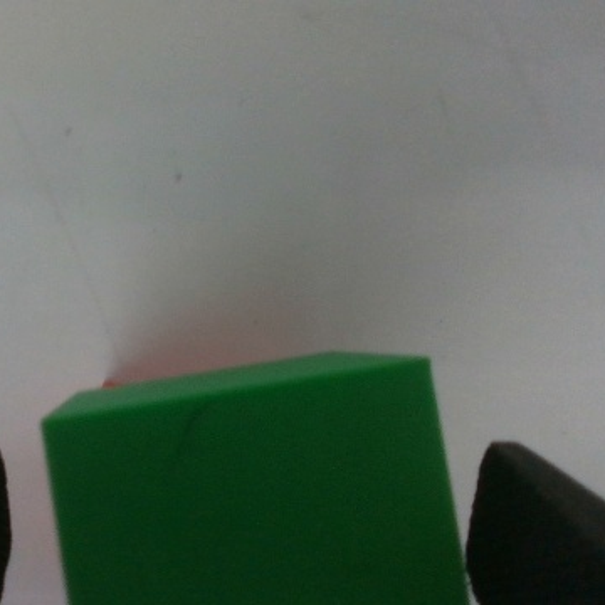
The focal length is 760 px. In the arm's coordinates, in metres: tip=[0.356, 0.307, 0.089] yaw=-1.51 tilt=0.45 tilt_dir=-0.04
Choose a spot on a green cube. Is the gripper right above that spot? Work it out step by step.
Green cube: at (246, 489)
Spot straight below the gripper: (237, 503)
Offset right in the picture ~ -0.001 m
Offset up in the picture ~ 0.005 m
Picture right, in the arm's axes = (cos(yaw), sin(yaw)) = (cos(-1.51), sin(-1.51)) = (0.061, -0.998)
Picture up, in the arm's axes = (-sin(yaw), cos(yaw)) = (0.998, 0.061)
Move = offset right * picture right + offset up * picture up = -0.001 * (0.061, -0.998) + 0.005 * (0.998, 0.061) = (0.005, 0.001) m
Target = tip + move = (0.356, 0.307) + (0.005, 0.001) = (0.361, 0.308) m
Length of the move = sqrt(0.005**2 + 0.001**2) = 0.005 m
Lined up (within 0.02 m)? 0.005 < 0.02, so yes
